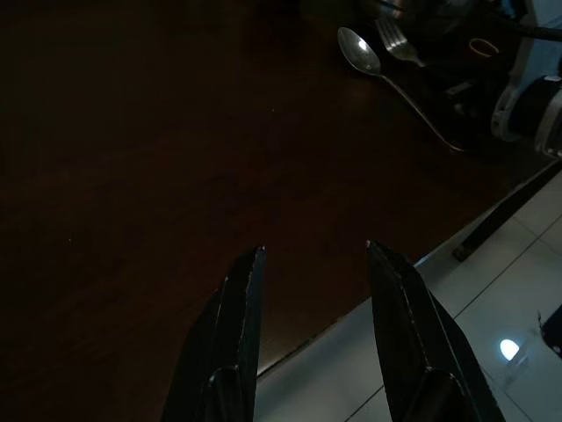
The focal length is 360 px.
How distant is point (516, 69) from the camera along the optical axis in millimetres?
313

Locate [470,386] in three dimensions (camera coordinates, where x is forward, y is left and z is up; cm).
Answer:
(6.8, -3.5, -3.3)

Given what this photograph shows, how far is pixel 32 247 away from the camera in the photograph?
222 mm

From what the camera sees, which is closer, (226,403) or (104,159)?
(226,403)

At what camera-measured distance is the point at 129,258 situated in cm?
22.9

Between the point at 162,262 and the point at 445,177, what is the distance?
0.254 metres

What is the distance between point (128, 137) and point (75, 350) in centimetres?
16.6

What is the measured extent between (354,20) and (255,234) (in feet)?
1.142

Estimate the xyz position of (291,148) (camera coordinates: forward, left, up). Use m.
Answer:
(0.316, -0.006, 0.053)

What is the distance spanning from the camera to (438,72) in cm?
38.2

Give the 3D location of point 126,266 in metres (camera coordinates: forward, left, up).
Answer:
(0.224, 0.099, -0.036)

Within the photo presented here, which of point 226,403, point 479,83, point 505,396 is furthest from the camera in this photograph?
point 505,396

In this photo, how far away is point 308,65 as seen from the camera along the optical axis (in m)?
0.396

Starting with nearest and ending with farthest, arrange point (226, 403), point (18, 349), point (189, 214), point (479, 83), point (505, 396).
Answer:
point (226, 403) < point (18, 349) < point (189, 214) < point (479, 83) < point (505, 396)

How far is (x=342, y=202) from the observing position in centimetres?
28.9

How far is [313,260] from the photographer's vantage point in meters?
0.252

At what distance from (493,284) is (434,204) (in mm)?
860

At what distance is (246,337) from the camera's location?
2.94 inches

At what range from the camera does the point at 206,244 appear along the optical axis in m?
0.245

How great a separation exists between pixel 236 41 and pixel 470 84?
9.80 inches

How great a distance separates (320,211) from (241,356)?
215mm

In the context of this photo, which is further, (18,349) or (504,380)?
(504,380)

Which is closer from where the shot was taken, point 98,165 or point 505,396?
point 98,165
